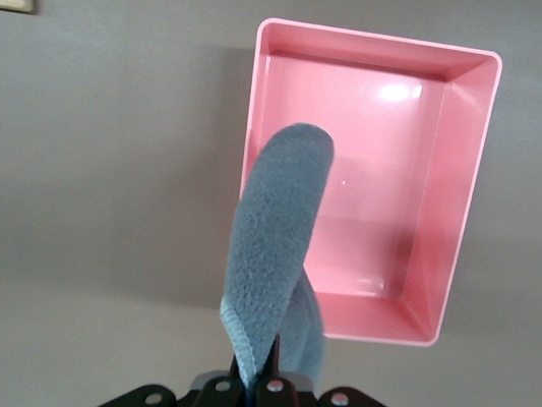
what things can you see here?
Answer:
a blue-grey cloth, a pink plastic bin, a black gripper, a grey surface and a bit of something pale in the top left corner.
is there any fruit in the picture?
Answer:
no, there's no fruit in view.
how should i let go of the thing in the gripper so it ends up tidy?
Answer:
lower it well inside the container before opening the jaws, so no part hangs over the rim.
Please compare the spot at pixel (x=220, y=274) and the bin at (x=468, y=181) and say which is nearer to the camera.
Answer:
The bin at (x=468, y=181).
